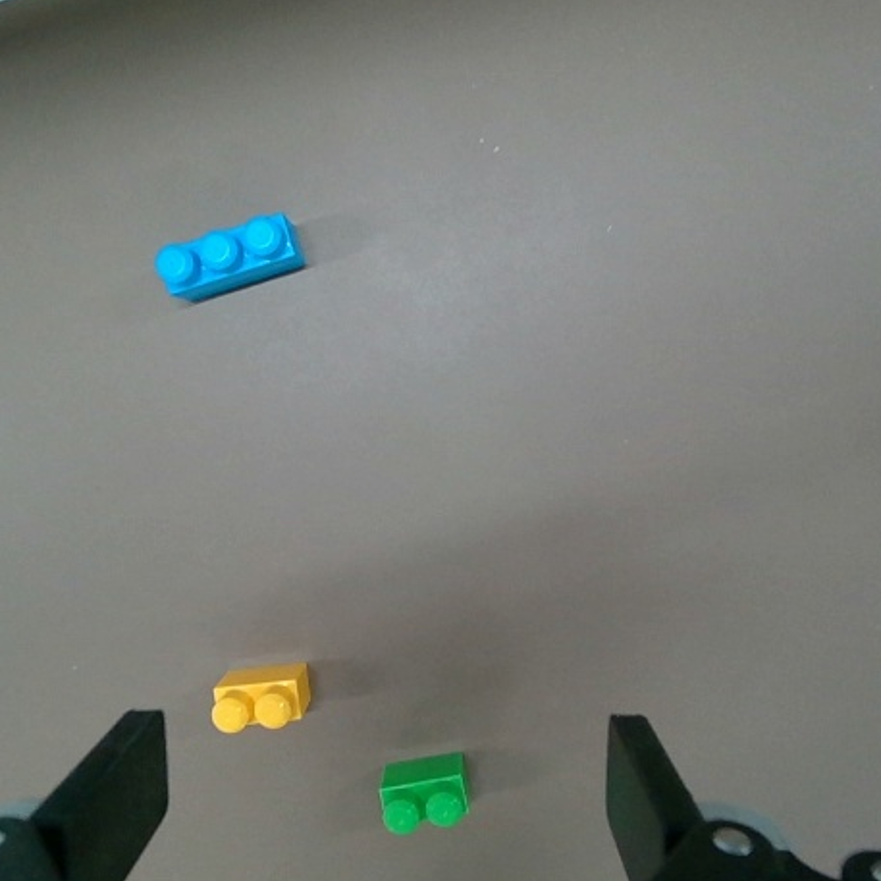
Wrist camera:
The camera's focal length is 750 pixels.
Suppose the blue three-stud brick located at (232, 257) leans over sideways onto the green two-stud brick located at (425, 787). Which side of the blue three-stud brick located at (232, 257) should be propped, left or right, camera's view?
right
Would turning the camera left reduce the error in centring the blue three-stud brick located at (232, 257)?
yes
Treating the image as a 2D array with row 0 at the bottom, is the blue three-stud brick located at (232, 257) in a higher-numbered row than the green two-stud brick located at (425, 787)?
yes
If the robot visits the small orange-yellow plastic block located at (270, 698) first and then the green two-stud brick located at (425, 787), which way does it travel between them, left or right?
right
